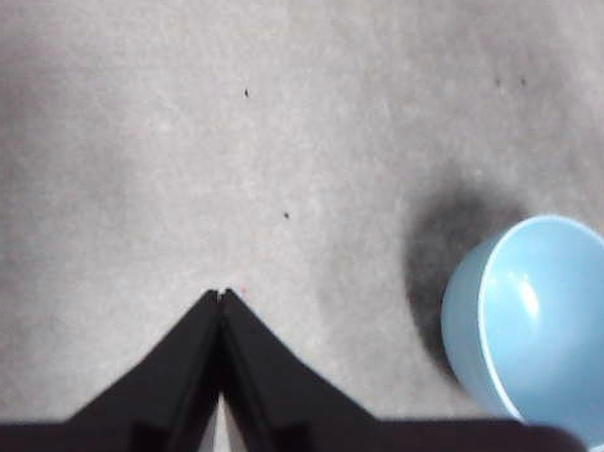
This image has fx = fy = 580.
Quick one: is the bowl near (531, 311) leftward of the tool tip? no
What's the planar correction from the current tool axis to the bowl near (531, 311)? right: 0.194 m and down: 0.128 m
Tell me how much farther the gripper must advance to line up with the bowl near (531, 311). roughly 0.212 m
